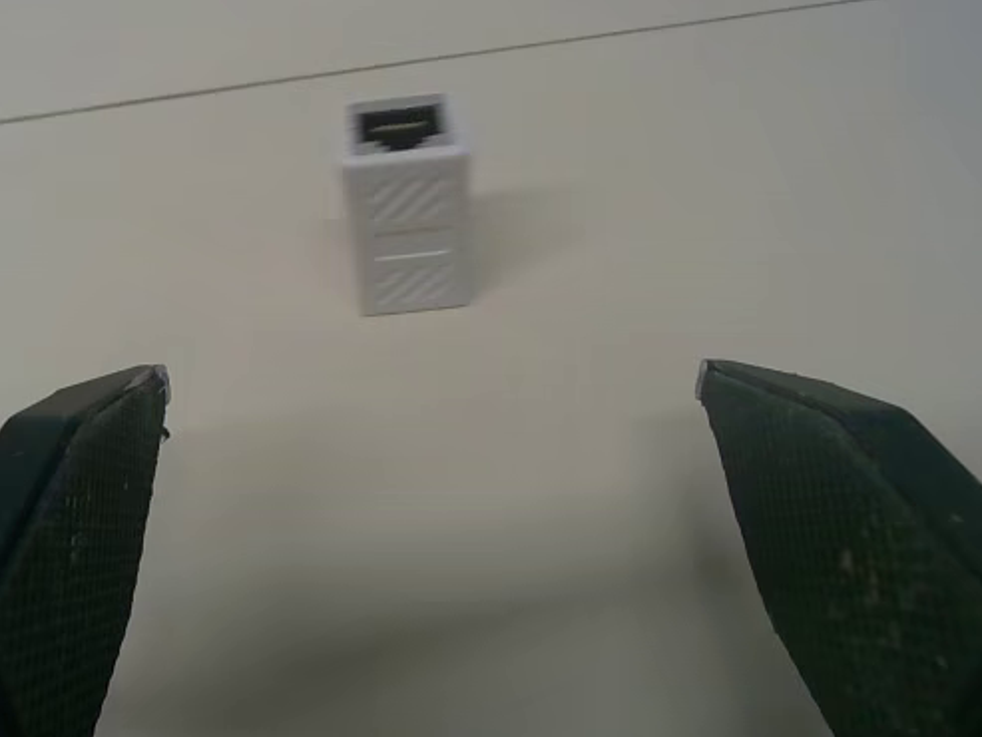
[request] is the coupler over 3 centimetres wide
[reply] no
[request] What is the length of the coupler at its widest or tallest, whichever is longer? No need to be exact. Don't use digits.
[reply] four centimetres
